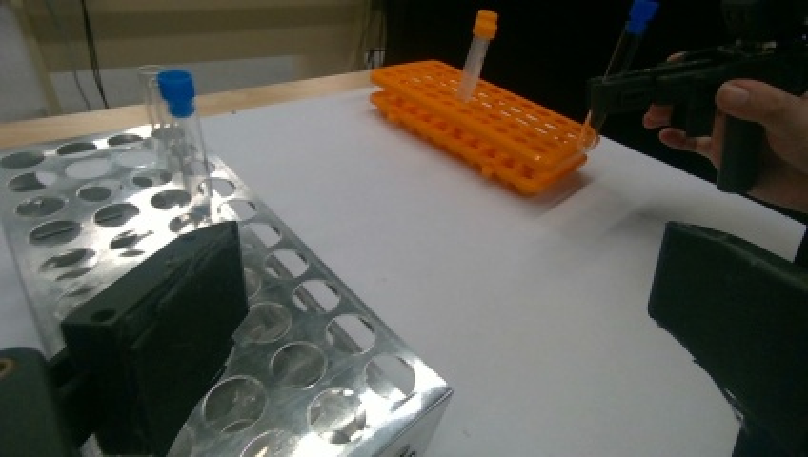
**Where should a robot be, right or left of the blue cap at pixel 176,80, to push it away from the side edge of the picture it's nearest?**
left

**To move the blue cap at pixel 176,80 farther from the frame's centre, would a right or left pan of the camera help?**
right

